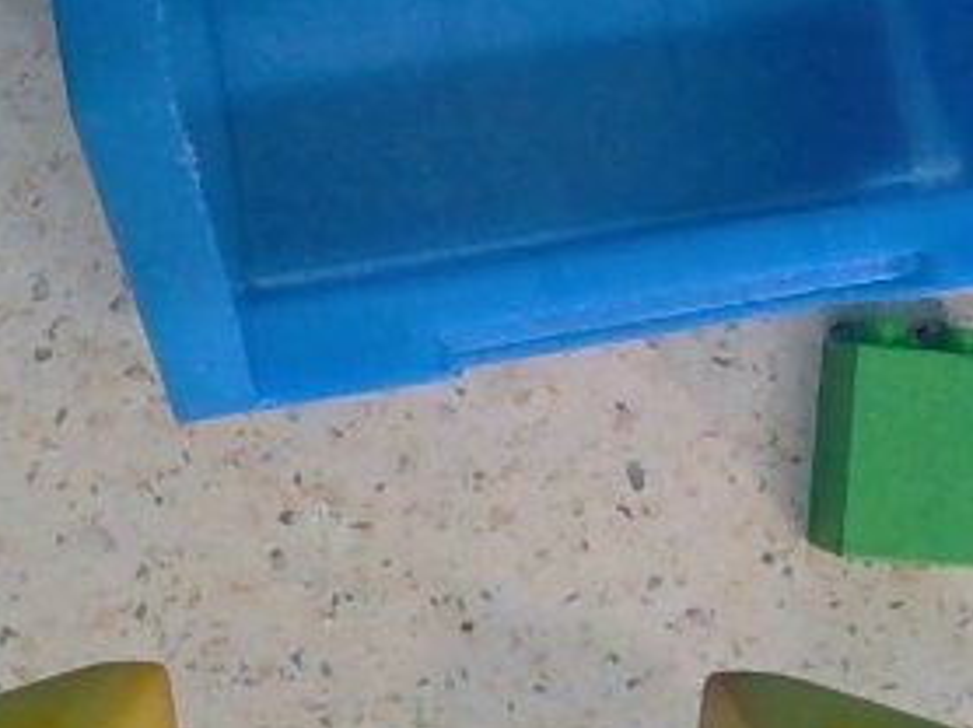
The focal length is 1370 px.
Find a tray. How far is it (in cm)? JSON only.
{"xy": [523, 71], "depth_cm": 25.1}
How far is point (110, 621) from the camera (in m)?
0.242
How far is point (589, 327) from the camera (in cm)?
19.8
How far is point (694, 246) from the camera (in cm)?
20.0
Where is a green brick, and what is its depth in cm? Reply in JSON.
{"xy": [915, 446], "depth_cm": 24.2}
